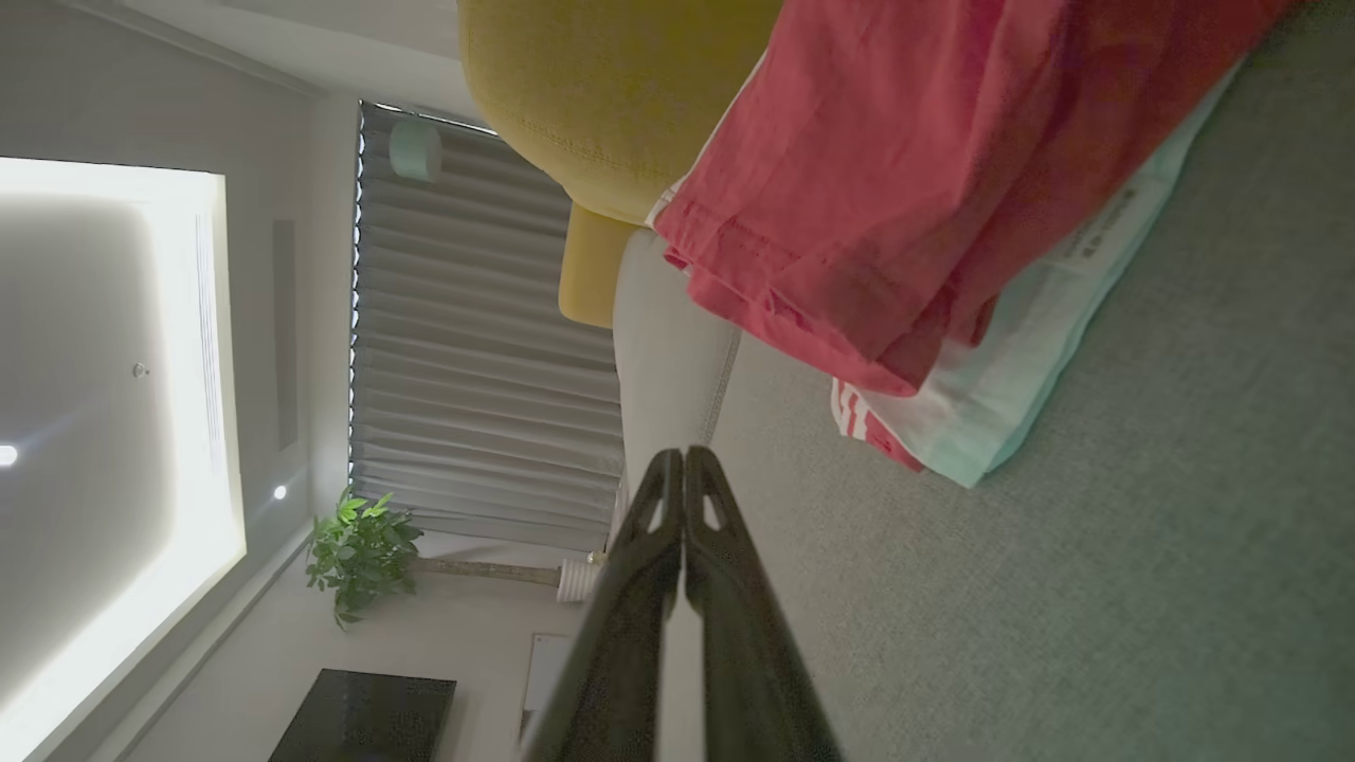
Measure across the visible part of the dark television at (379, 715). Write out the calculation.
True size ~ 71.7 cm
Endpoints: (295, 715), (446, 715)
Size in pixels = 446 - 295 = 151 px
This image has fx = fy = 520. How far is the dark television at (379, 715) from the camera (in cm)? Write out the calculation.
Depth = focal length * true size / size in pixels = 520 * 71.7 / 151 = 246.9 cm
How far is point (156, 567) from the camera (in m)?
2.429
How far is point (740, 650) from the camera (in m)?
0.063
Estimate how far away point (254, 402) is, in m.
3.128
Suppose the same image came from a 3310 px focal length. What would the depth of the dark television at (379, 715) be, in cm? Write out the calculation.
Depth = focal length * true size / size in pixels = 3310 * 71.7 / 151 = 1571.7 cm
